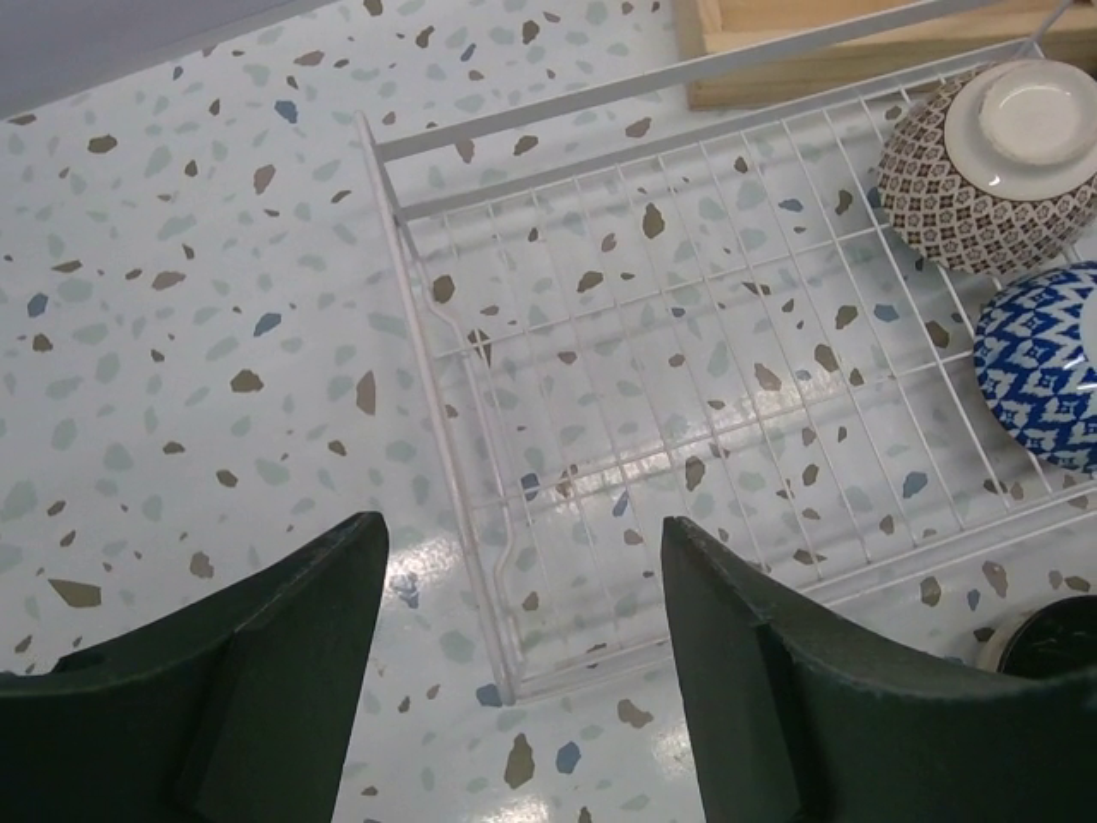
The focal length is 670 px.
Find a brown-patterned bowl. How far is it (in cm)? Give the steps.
Position in the image: (988, 167)
Edge pixels: (987, 67), (987, 273)
Apparent size = 273 − 67 = 206 px
Physical size ≈ 10.2 cm
Distance = focal length × physical size ÷ apparent size = 670 × 10.2 ÷ 206 = 33.2 cm
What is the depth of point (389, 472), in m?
0.39
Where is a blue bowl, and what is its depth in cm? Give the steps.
Position in the image: (1037, 326)
Edge pixels: (1036, 276), (1036, 455)
Apparent size = 455 − 276 = 179 px
Physical size ≈ 9.2 cm
Distance = focal length × physical size ÷ apparent size = 670 × 9.2 ÷ 179 = 34.4 cm
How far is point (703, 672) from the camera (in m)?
0.11
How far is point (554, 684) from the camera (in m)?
0.36
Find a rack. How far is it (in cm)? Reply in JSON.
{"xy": [648, 343], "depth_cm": 40.9}
